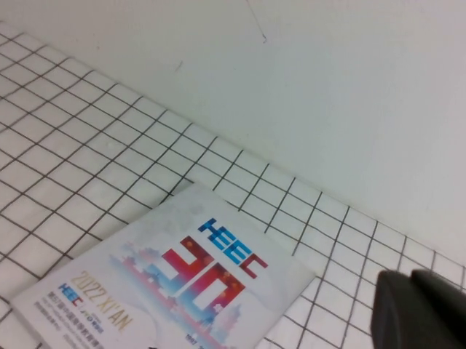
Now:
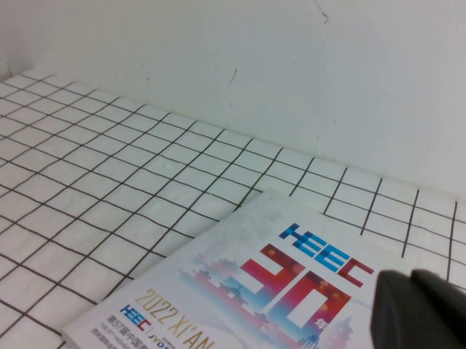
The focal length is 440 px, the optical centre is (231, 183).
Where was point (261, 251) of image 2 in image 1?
[181, 242]
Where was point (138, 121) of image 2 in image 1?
[85, 89]
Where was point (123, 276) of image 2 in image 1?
[62, 254]
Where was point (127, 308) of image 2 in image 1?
[64, 286]
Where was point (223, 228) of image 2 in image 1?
[152, 218]
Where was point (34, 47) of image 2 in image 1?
out of view
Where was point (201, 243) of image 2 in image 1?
[131, 231]
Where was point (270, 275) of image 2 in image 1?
[185, 265]
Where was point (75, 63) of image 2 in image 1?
[26, 16]
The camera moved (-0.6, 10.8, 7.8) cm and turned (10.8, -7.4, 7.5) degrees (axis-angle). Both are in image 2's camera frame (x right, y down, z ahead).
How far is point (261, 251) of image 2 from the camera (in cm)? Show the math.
Same point in image 1: (181, 242)
Lens distortion: small
Without the rotation = (181, 242) rotated by (-10.8, 7.4, -7.5) degrees = (251, 332)
Disparity in y = 332 - 251 = 81 px
Pixels from centre = 332 - 183 = 149 px
Depth = (focal length * move down - pixels from centre * move ahead) / disparity = (440 * 10.8 - 149 * 7.8) / 81 = (4752 - 1162.2) / 81 = 3589.8 / 81 = 44.3 cm
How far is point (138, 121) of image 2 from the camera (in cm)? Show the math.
Same point in image 1: (85, 89)
Lens distortion: small
Without the rotation = (85, 89) rotated by (-10.8, 7.4, -7.5) degrees = (143, 190)
Disparity in y = 190 - 121 = 69 px
Pixels from centre = 190 - 183 = 7 px
Depth = (focal length * move down - pixels from centre * move ahead) / disparity = (440 * 10.8 - 7 * 7.8) / 69 = (4752 - 54.6) / 69 = 4697.4 / 69 = 68.1 cm
